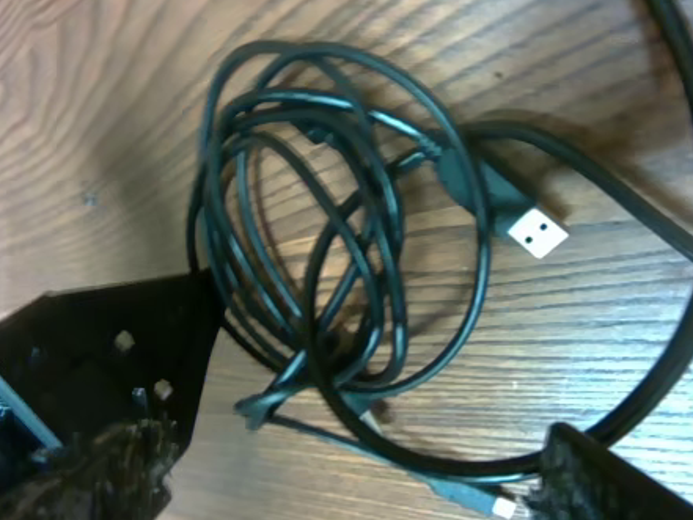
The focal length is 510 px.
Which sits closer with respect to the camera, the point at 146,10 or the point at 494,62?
the point at 494,62

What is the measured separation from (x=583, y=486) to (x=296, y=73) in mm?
148

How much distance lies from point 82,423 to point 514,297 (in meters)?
0.13

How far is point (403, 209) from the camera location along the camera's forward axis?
16.6cm

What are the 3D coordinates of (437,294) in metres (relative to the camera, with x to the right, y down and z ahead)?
(0.032, 0.012, 0.176)

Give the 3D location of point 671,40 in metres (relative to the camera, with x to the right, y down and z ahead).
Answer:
(0.076, -0.051, 0.117)

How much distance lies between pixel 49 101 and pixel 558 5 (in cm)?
23.5

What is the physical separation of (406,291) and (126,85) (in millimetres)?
149

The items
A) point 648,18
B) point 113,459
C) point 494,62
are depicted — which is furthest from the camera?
point 494,62

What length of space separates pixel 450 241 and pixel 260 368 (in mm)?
118

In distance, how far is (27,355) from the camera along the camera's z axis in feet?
0.42

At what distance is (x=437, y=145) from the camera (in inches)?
6.03

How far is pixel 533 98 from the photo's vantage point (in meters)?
0.14

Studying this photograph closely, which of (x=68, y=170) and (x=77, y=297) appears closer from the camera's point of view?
(x=77, y=297)

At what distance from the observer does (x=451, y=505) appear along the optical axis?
0.21m

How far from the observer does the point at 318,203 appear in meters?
0.18

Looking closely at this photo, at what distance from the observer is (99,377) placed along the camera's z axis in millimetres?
146

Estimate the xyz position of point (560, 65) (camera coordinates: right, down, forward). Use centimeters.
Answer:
(5.6, -5.1, 13.2)

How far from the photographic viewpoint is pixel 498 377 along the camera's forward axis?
174mm

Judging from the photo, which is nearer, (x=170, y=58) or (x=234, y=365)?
(x=170, y=58)

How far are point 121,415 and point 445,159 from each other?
12.1 cm

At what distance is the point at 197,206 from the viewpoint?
21.8cm

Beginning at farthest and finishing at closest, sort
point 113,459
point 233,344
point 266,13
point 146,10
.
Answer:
point 233,344, point 146,10, point 266,13, point 113,459
